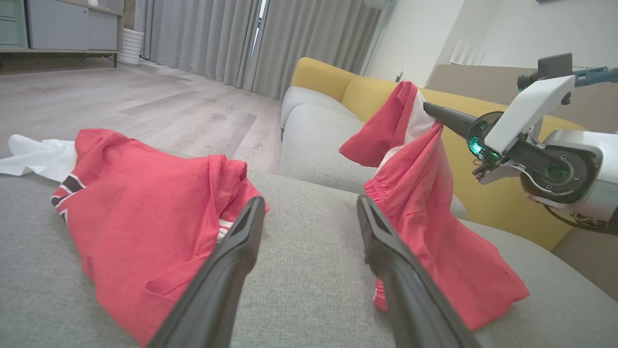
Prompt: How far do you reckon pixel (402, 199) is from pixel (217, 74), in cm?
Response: 360.3

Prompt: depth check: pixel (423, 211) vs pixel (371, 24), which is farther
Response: pixel (371, 24)

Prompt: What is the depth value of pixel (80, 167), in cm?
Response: 22.6

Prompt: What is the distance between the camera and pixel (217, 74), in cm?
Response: 321.9

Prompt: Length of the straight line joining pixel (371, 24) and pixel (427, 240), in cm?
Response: 369.8

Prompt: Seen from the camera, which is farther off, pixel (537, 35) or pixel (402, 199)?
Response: pixel (537, 35)

